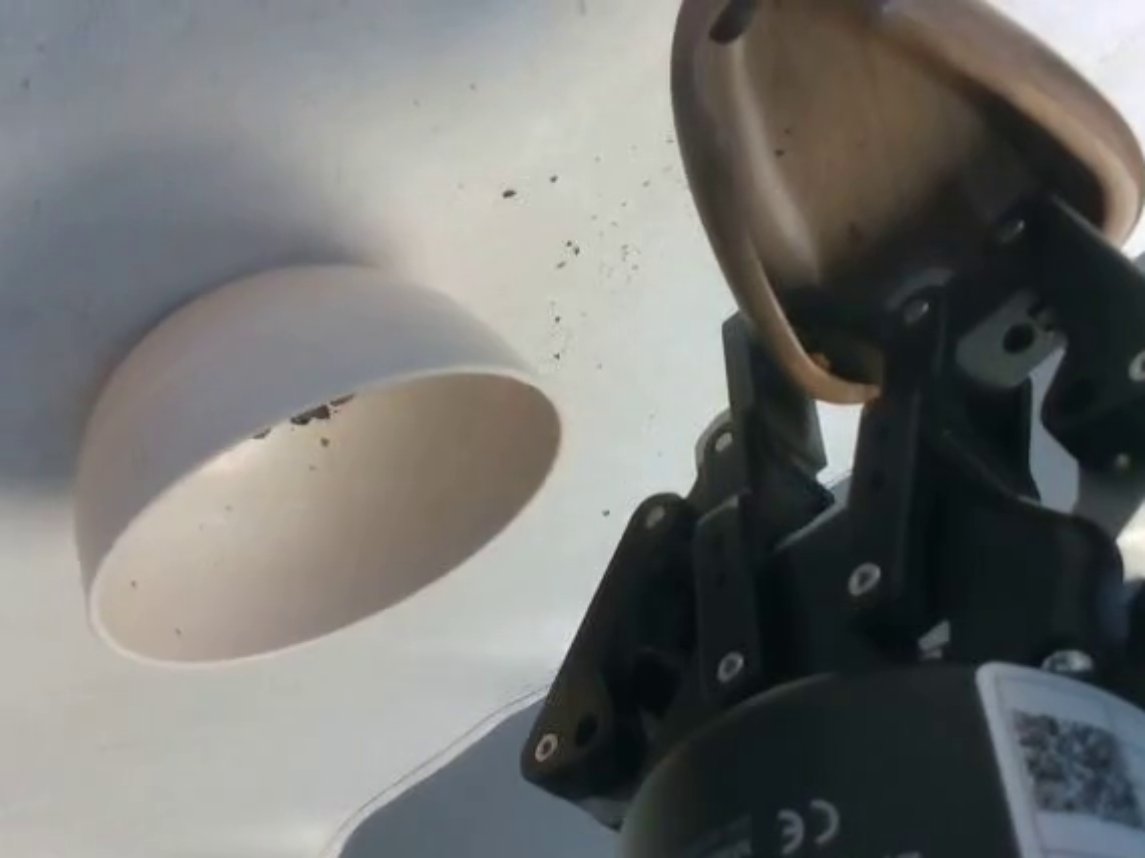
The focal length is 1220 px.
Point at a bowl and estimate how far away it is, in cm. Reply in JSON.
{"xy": [321, 482], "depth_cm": 34.9}
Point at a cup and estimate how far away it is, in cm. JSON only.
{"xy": [903, 143], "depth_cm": 19.6}
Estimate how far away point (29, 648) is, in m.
0.371
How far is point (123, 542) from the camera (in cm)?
25.3
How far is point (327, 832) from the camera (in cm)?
70.0
